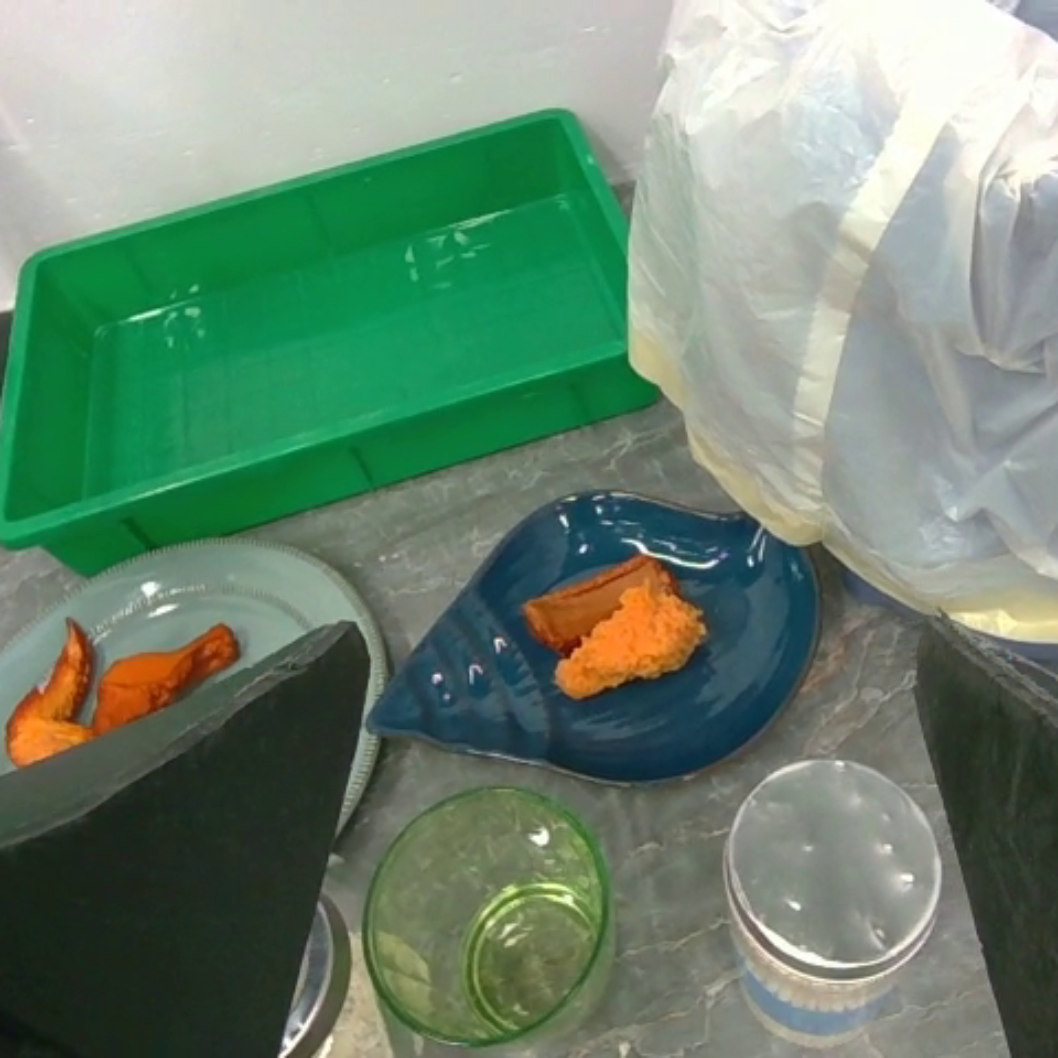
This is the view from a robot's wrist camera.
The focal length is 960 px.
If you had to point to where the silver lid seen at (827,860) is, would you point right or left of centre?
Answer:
right
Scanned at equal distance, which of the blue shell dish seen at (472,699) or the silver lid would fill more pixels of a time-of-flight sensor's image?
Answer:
the blue shell dish
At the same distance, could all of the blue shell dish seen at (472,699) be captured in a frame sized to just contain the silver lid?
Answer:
no
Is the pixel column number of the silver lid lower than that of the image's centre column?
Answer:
no
